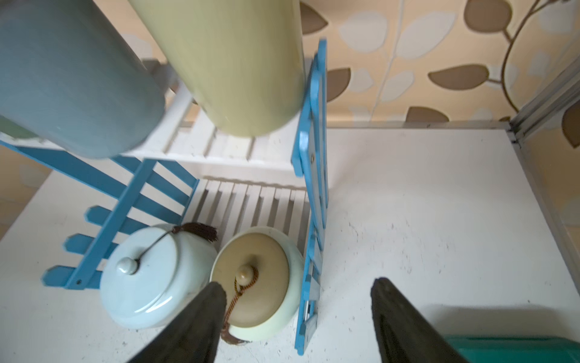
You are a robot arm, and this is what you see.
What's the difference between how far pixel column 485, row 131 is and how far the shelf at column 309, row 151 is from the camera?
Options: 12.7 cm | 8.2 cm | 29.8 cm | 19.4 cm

29.8 cm

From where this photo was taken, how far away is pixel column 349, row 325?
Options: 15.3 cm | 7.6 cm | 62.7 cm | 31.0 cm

31.0 cm

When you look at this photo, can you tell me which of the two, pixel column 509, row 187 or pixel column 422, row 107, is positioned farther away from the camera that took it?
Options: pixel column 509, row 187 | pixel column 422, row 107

pixel column 422, row 107

